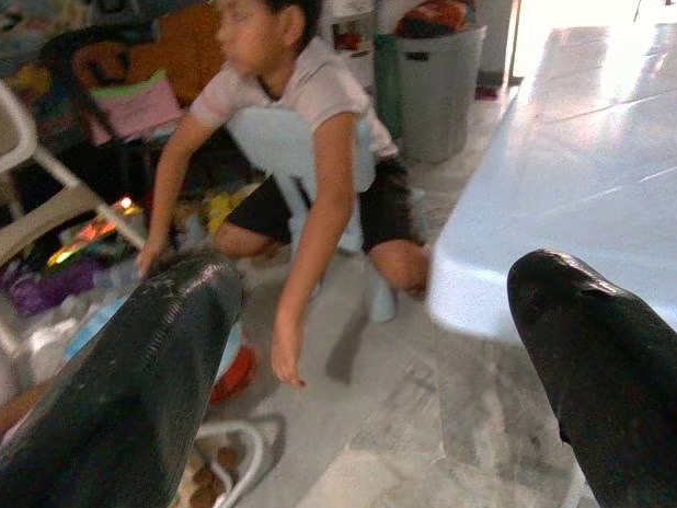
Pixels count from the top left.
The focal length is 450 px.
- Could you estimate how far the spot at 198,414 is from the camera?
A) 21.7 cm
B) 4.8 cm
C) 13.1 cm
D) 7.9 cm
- D)
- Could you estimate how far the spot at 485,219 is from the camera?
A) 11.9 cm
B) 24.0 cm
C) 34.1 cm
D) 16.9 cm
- B)
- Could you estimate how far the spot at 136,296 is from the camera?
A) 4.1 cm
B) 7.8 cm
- B)
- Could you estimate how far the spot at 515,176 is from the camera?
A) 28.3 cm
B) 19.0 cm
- A)
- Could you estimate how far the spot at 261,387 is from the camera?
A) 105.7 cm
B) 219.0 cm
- A)
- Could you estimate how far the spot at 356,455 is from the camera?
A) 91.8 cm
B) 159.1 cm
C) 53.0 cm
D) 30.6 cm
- A)
